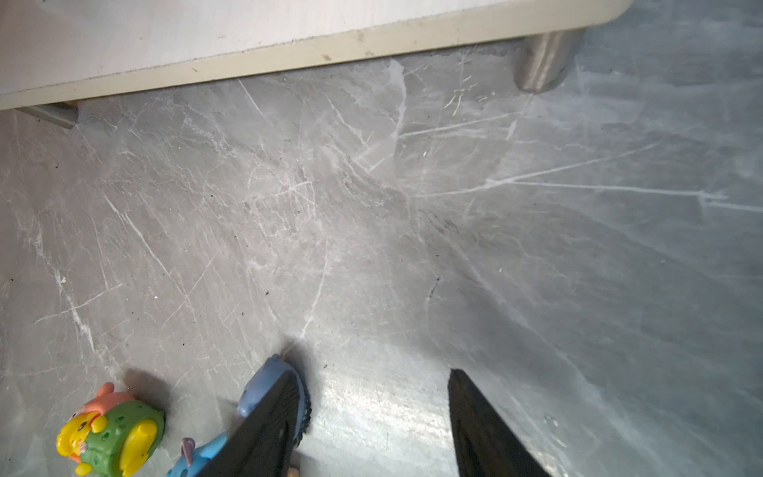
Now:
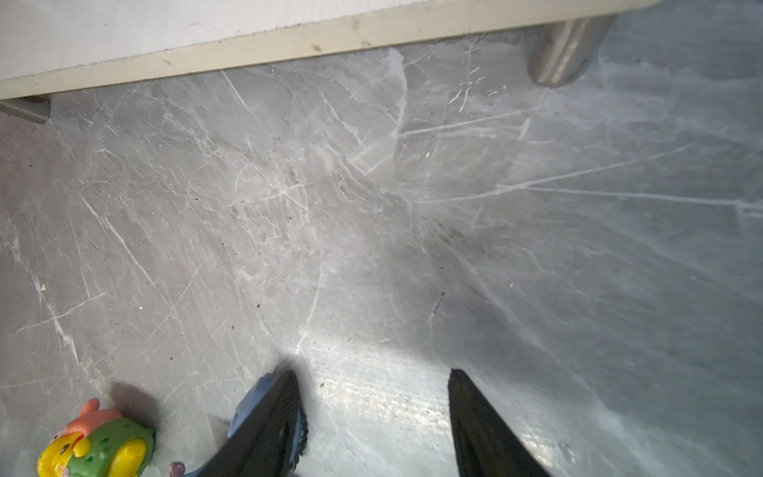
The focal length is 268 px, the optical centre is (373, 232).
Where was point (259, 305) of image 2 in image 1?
[267, 293]
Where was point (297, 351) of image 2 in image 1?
[302, 334]
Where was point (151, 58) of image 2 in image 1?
[181, 66]
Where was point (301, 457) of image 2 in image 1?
[304, 435]
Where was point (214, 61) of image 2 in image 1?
[236, 68]
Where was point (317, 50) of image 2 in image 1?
[327, 59]
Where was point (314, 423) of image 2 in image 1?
[317, 403]
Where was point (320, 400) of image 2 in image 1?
[323, 380]
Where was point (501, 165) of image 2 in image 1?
[491, 162]
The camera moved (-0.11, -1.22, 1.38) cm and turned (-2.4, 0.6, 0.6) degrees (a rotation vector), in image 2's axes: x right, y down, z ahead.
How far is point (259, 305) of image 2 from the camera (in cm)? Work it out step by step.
In image 1: (267, 293)
Lens distortion: small
Corrected for the turn = (267, 293) rotated by (2.4, -0.6, -0.6) degrees = (265, 283)
Shift in y = 283 - 305 = -22 px
Pixels from centre = 283 - 232 = 51 px
Depth = (focal length × move down - pixels from centre × move ahead) / shift = (268 × (-1.22) - 51 × 1.38) / (-22) = (-326.96 - 70.38) / (-22) = -397.34 / (-22) = 18.1 cm
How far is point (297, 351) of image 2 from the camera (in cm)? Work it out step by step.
In image 1: (302, 334)
Lens distortion: small, but non-square pixels can throw off triangulation
Depth by eye ≈ 16.6 cm
